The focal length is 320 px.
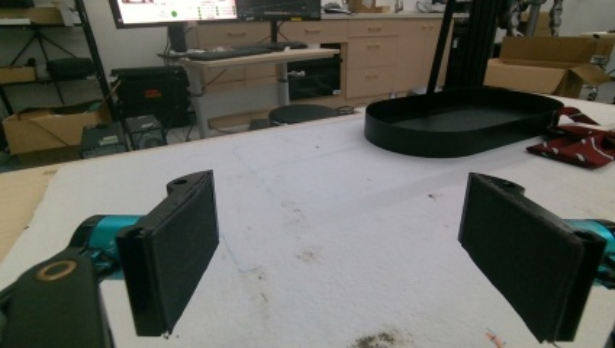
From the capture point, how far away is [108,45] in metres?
2.537

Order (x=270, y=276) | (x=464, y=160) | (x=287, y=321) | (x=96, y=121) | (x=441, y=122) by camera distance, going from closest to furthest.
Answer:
(x=287, y=321) < (x=270, y=276) < (x=464, y=160) < (x=441, y=122) < (x=96, y=121)

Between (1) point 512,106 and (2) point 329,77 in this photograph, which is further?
(2) point 329,77

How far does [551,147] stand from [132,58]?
3.037 m

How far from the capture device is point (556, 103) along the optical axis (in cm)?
42.9

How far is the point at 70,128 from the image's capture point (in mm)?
2023

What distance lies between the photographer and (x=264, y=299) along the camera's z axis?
174mm

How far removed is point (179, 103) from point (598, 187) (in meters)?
2.541

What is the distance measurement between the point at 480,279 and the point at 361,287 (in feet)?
0.231

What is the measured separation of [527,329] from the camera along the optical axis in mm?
153

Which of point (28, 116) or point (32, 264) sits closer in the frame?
point (32, 264)

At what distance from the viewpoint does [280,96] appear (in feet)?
6.883

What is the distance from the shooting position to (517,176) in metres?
0.299

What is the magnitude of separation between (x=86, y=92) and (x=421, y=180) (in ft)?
9.883

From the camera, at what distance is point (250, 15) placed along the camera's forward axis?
174.2 cm

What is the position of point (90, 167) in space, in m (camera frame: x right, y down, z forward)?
(-0.242, -0.008, 0.348)

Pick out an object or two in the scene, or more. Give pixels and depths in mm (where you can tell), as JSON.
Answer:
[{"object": "tray", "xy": [464, 119], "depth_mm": 471}, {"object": "bow tie", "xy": [576, 141]}]

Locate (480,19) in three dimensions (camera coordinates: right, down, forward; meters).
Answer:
(0.977, -0.874, 1.763)
